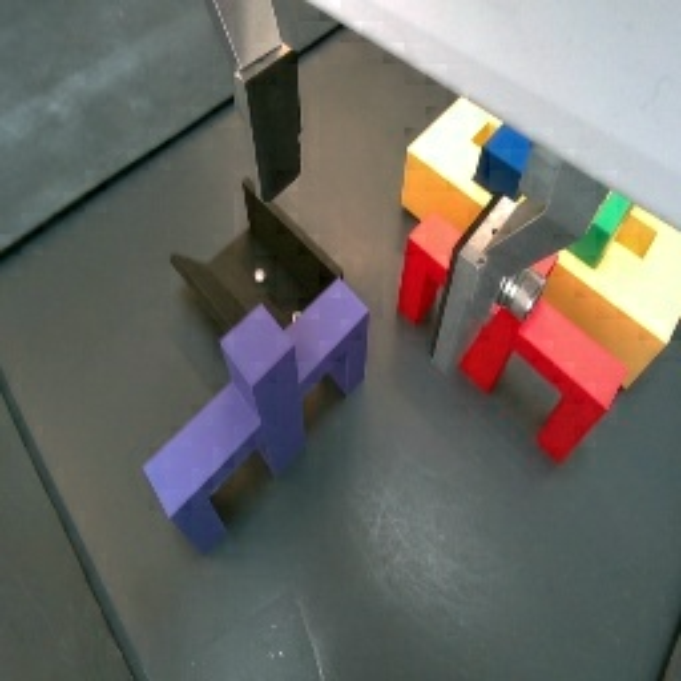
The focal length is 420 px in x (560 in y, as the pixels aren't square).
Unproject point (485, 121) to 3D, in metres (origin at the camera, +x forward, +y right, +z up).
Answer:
(0.392, 0.145, 0.156)

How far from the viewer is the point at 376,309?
367 millimetres

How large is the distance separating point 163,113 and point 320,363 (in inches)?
12.92

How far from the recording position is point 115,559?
27.9 cm

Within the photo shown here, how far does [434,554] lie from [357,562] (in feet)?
0.172

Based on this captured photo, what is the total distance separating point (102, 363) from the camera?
13.57 inches

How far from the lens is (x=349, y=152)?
1.503ft

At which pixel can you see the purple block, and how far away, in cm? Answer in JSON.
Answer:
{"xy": [262, 405], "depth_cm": 23.8}

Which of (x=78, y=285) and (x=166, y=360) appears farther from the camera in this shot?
(x=78, y=285)

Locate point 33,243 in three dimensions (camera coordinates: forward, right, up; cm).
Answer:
(40.2, -29.3, 7.1)

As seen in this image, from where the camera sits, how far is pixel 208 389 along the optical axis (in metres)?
0.334

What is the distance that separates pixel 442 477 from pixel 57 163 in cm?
42.6

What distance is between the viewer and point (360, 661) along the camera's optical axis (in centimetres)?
25.3

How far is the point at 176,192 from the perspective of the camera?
0.432 meters

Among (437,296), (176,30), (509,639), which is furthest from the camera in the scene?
(176,30)

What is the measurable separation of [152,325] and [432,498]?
0.255 meters

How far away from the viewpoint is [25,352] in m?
0.349

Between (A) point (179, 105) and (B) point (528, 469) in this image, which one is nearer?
(B) point (528, 469)
